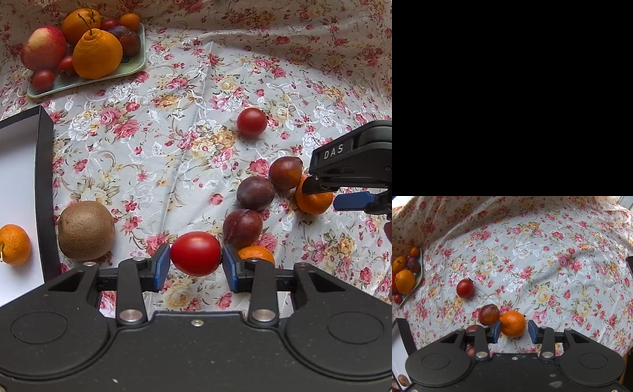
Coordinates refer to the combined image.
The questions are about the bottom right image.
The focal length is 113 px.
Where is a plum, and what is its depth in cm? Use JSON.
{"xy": [489, 314], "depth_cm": 15.5}
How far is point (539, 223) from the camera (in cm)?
22.7
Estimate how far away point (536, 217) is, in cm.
23.4
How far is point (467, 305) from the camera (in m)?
0.198
